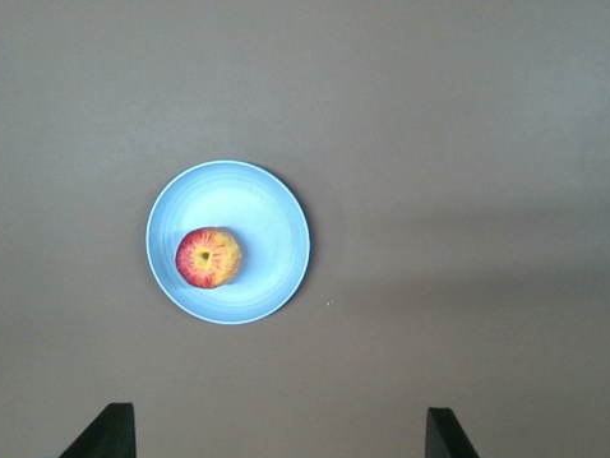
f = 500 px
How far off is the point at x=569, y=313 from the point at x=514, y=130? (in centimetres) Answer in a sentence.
Measured point to point, the point at x=514, y=130 and the point at x=569, y=313 are 23.5 centimetres apart.

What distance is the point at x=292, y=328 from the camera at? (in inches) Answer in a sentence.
The point at x=292, y=328 has a depth from the camera of 24.7 inches.

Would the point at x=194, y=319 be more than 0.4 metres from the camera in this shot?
yes

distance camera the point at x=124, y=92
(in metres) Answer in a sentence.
The distance from the camera to the point at x=124, y=92 is 0.611 metres.

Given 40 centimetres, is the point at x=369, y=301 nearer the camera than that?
no

